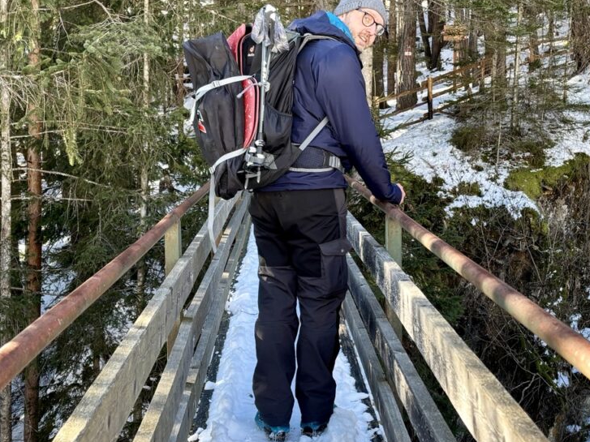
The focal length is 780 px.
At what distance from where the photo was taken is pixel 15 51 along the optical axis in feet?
29.4

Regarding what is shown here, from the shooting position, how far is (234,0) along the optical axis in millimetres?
12589

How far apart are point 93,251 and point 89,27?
2.97 meters

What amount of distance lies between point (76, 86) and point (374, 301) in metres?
5.33

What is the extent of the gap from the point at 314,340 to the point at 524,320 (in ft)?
7.77

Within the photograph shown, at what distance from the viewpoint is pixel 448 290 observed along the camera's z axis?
12.2 meters

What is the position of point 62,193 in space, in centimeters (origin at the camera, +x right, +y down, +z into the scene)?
(-342, -41, 1180)

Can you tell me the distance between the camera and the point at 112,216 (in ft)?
35.3

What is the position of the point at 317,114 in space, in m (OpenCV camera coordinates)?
(0.12, -0.54, 4.00)

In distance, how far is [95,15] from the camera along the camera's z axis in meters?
12.1

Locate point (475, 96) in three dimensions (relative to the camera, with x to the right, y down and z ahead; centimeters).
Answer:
(476, -325, 2035)

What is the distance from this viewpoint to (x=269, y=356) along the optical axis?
4452mm

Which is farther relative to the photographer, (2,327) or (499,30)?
(499,30)

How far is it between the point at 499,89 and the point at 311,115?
15453 mm

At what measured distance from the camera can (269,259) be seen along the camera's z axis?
441 cm

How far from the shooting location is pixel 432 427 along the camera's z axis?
3144 millimetres

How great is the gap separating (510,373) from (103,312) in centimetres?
677

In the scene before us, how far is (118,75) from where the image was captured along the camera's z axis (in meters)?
9.22

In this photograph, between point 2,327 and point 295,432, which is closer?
point 295,432

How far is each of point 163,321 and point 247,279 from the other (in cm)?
553

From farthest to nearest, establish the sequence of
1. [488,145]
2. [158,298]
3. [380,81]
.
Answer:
[380,81] > [488,145] > [158,298]

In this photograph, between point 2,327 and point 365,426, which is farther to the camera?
point 2,327

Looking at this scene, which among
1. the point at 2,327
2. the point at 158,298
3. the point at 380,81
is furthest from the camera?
the point at 380,81
